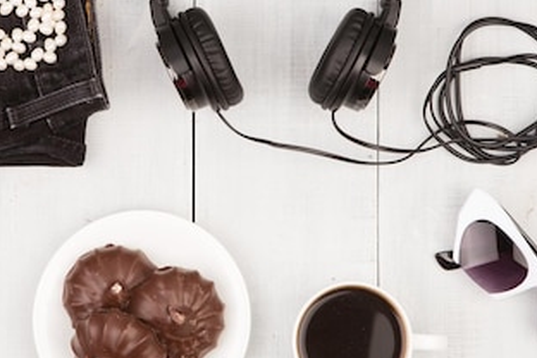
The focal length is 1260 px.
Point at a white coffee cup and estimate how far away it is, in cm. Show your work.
Position in the image: (355, 341)
Endpoints: (293, 339), (444, 341)
Size in the image = √((444 − 293)² + (341 − 339)²) = 151 px
Real size ≈ 9.7 cm
Depth = focal length × real size ÷ size in the image = 1260 × 9.7 ÷ 151 = 80.9 cm
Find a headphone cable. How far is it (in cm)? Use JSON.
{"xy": [451, 111], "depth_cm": 82.6}
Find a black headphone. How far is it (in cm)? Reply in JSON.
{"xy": [351, 37], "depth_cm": 77.5}
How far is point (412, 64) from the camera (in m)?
0.84
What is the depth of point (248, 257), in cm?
84.3
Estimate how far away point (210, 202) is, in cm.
84.5
